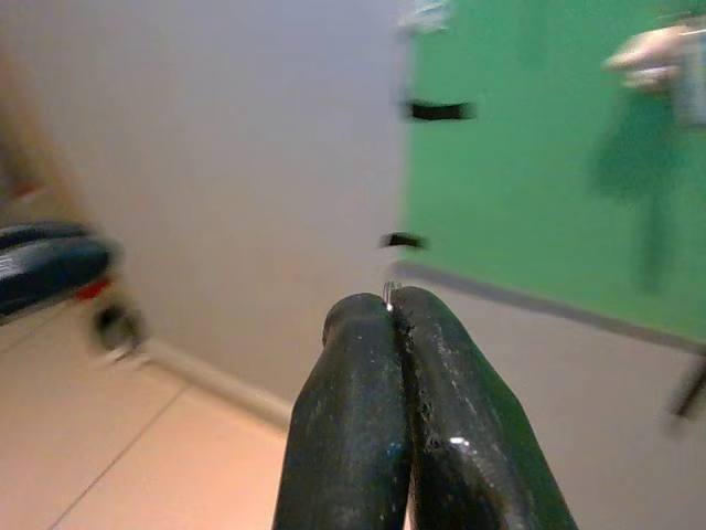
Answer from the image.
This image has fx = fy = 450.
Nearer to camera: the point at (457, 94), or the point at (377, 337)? the point at (377, 337)
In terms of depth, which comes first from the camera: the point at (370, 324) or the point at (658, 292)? the point at (370, 324)
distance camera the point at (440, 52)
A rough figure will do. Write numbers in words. three hundred thirty-eight millimetres
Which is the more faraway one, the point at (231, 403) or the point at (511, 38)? the point at (231, 403)
